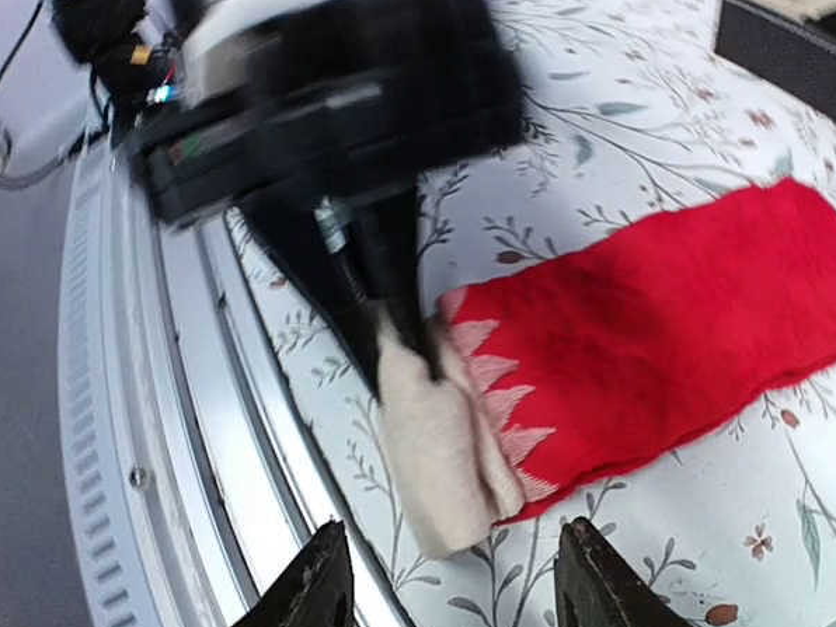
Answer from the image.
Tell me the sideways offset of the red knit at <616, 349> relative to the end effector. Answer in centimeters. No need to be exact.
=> Right by 5 cm.
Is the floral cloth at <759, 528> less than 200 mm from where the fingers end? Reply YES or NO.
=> YES.
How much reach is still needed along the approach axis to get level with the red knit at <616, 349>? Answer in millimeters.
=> 63 mm.
